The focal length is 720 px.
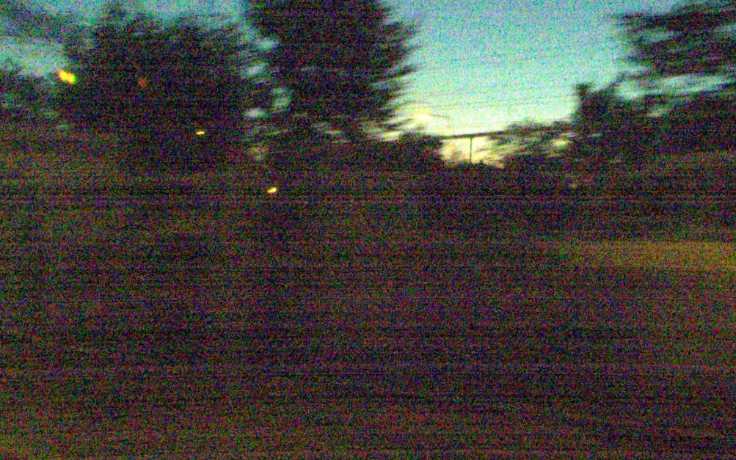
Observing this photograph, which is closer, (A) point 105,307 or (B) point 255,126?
(A) point 105,307

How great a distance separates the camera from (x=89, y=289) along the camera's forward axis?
7902mm

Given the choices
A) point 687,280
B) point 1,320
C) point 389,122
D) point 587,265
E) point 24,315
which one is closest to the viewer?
point 687,280

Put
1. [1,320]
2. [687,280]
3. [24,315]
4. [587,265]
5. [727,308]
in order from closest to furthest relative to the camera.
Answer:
[727,308] < [687,280] < [587,265] < [24,315] < [1,320]

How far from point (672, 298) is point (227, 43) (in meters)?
23.1

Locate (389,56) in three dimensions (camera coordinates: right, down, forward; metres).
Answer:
(0.69, -5.14, 22.01)

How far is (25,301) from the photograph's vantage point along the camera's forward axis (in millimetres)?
8750

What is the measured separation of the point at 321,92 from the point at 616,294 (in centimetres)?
1590

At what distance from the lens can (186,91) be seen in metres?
23.0

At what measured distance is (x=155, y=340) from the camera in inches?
283

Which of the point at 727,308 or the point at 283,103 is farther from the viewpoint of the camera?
the point at 283,103

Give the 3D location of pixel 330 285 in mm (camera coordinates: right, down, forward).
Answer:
(-302, 457, 6283)

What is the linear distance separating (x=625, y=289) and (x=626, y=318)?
0.28 m

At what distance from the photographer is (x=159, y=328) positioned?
301 inches

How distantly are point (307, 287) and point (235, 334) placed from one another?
3.63 ft

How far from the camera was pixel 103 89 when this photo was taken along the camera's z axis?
23.4 meters

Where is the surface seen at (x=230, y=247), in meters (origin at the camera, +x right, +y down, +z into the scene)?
(-1.17, 0.14, 6.42)

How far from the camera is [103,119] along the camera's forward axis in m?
22.0

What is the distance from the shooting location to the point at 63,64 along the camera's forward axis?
3088 centimetres

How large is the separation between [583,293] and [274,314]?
10.0 feet

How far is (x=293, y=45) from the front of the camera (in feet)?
73.2

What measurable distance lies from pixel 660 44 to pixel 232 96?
48.6 feet

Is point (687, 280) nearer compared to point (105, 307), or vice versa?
point (687, 280)
